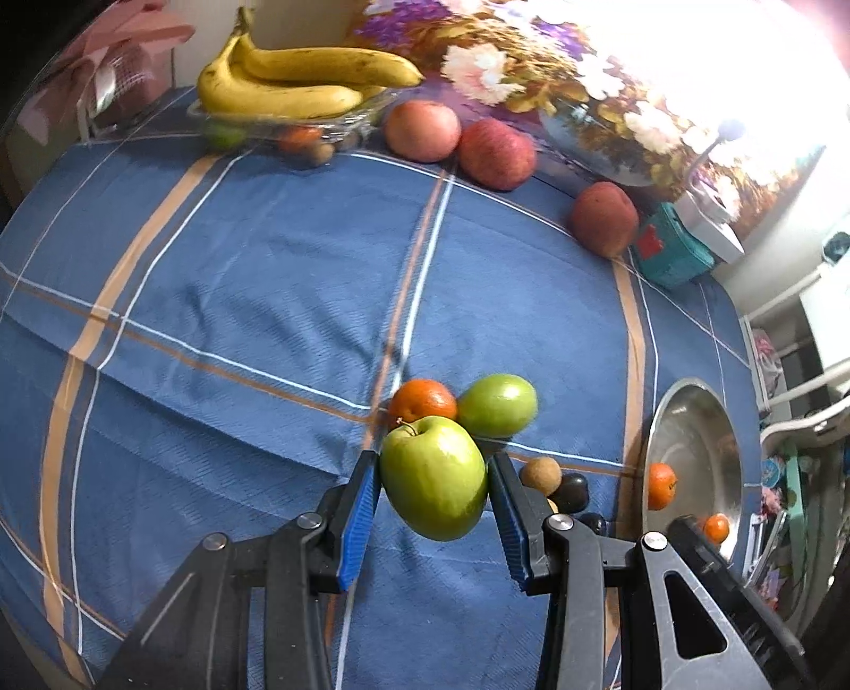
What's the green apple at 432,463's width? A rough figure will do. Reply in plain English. About 0.04 metres.
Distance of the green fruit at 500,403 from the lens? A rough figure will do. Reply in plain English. Maybe 0.17 metres.
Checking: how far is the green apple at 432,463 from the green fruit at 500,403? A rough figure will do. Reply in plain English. Estimated: 0.08 metres.
